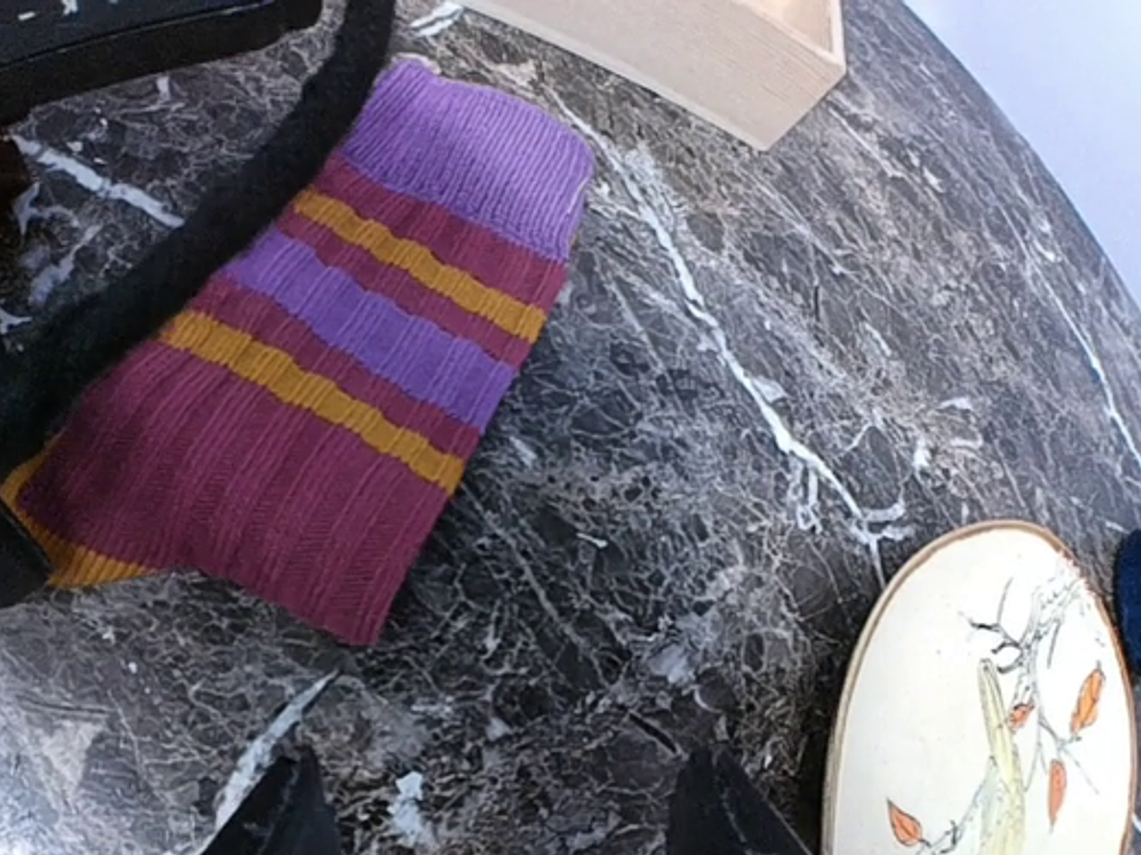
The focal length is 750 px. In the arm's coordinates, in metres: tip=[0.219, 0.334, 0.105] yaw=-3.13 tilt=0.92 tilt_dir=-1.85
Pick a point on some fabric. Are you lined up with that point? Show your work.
Fabric: at (280, 447)
Where the gripper would land if lowered vertically: (363, 755)
Gap right in the image ≈ -0.024 m
Gap up in the image ≈ 0.064 m
Image right, in the arm's axes = (cos(yaw), sin(yaw)) = (cos(-3.13), sin(-3.13)) = (-1.000, -0.012)
Image up, in the arm's axes = (-sin(yaw), cos(yaw)) = (0.012, -1.000)
Move = gap right × image right + gap up × image up = -0.024 × (-1.000, -0.012) + 0.064 × (0.012, -1.000) = (0.025, -0.064) m
New position = tip + move = (0.219, 0.334) + (0.025, -0.064) = (0.244, 0.270) m
Distance to move = √(0.025² + (-0.064)²) = 0.069 m
Lined up (within 0.02 m)? 0.069 ≥ 0.02, so no
